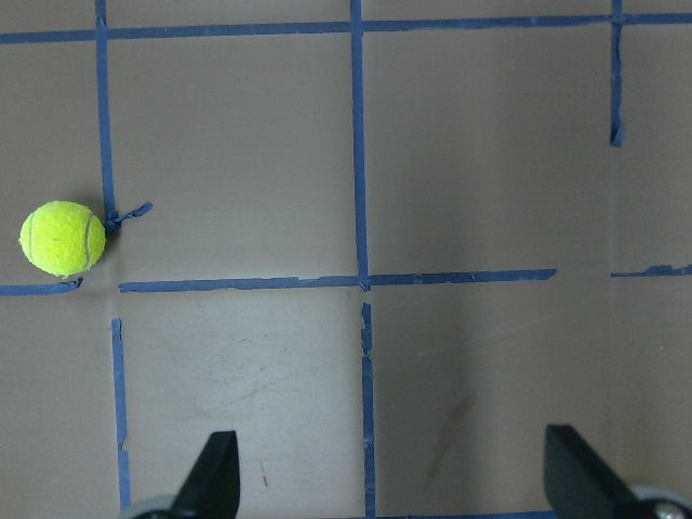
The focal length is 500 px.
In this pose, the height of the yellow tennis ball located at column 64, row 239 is 6 cm.
